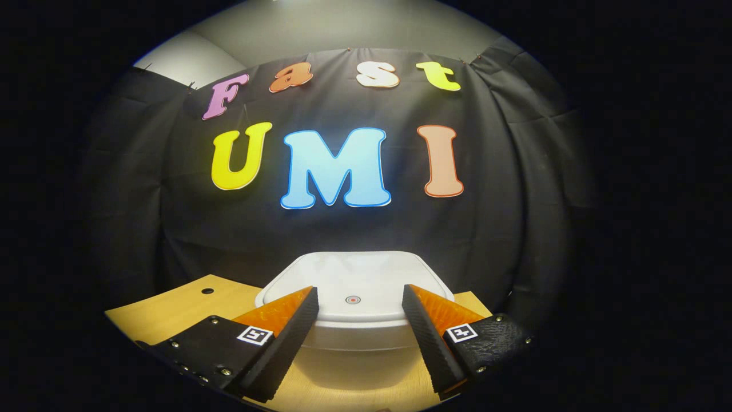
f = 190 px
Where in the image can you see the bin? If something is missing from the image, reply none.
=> (354, 329)
